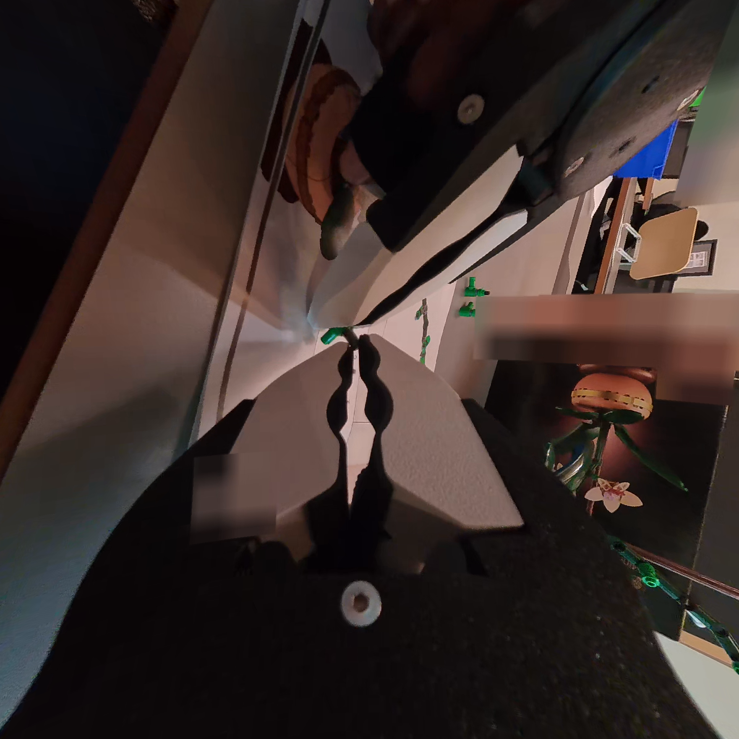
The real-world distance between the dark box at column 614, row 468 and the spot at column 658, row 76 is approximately 32 cm.
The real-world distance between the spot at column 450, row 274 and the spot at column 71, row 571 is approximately 17 cm.
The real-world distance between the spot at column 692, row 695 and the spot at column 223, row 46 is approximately 360 cm.
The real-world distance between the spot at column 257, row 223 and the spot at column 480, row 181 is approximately 8 cm.
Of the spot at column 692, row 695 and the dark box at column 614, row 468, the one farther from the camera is the spot at column 692, row 695.
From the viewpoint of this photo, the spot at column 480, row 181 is 9 cm away.
